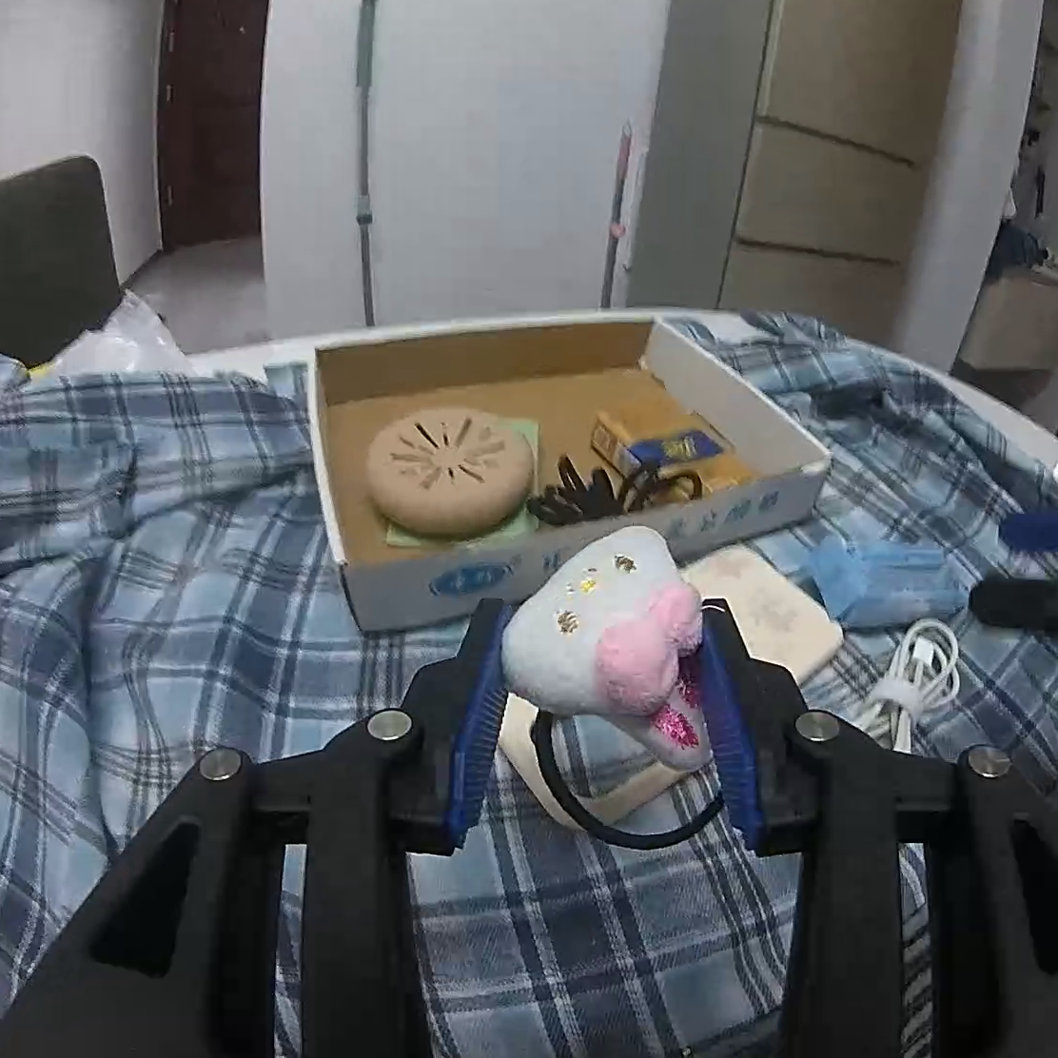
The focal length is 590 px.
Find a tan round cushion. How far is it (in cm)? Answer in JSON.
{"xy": [441, 471], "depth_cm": 26.2}
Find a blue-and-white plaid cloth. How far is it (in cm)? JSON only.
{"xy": [151, 532], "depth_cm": 21.3}
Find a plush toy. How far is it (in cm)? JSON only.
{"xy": [605, 638], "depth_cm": 10.1}
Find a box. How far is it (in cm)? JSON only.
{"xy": [547, 368], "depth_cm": 39.2}
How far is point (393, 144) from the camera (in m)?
1.126
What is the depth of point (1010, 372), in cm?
208.8
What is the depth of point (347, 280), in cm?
126.8
